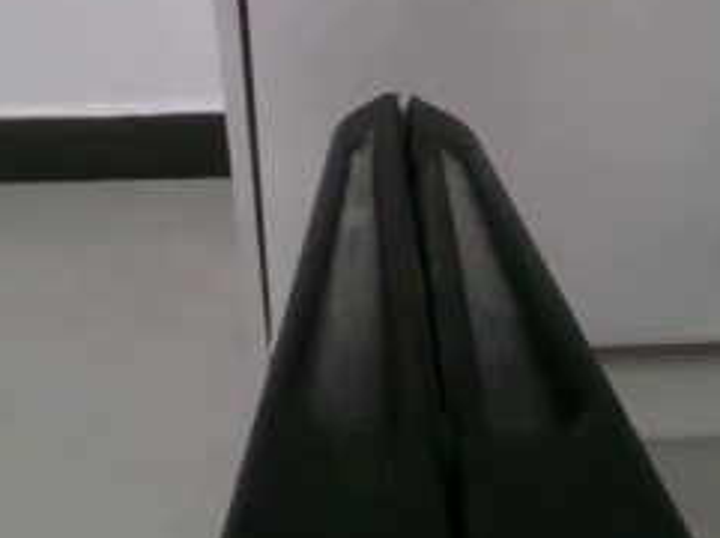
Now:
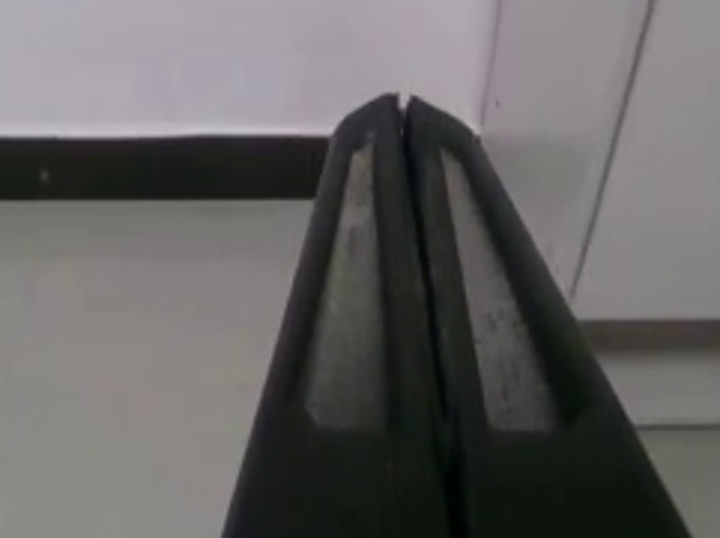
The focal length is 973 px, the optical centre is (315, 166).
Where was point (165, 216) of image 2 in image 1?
out of view
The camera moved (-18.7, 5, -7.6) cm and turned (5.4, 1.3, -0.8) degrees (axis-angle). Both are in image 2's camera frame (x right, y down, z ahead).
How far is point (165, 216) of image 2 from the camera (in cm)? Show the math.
Match in image 1: out of view, so can't triangulate
Depth ≈ 73.6 cm
